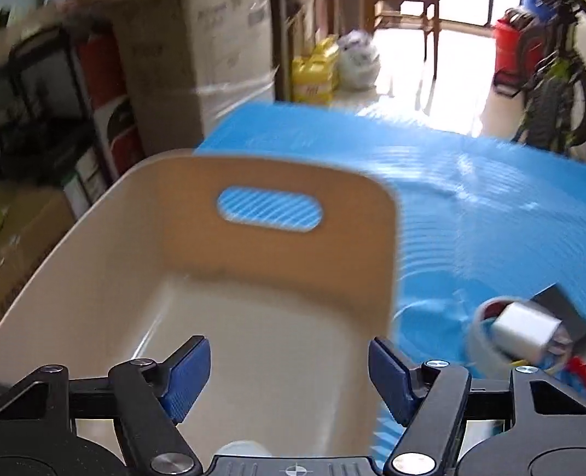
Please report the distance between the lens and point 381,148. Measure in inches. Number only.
20.2

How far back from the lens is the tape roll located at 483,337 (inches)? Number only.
10.6

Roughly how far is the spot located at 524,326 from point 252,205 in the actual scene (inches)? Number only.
11.7

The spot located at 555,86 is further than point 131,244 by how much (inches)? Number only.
12.7

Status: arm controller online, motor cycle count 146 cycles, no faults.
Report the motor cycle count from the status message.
146 cycles

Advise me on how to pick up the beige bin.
Grip it by the handle cutout near its rim and keep it level as you lift.

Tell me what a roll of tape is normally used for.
It is normally used for sticking things together or sealing packages.

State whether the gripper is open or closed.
The gripper is open, with a gap between its fingers.

